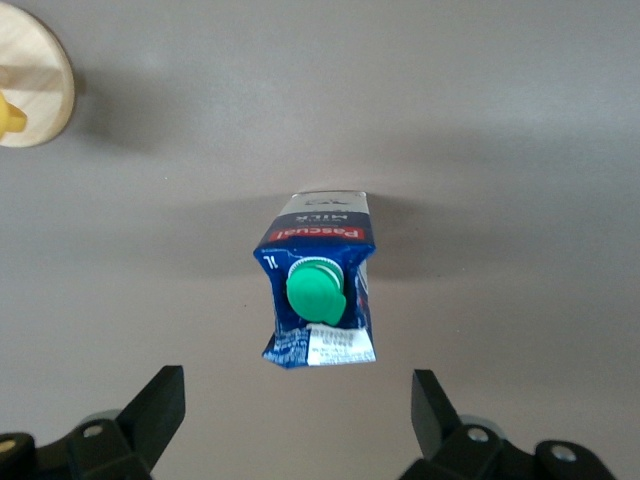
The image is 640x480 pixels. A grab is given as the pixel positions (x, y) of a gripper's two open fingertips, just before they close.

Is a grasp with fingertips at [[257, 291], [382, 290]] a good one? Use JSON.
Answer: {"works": true}

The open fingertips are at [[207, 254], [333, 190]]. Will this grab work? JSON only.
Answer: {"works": false, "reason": "slips"}

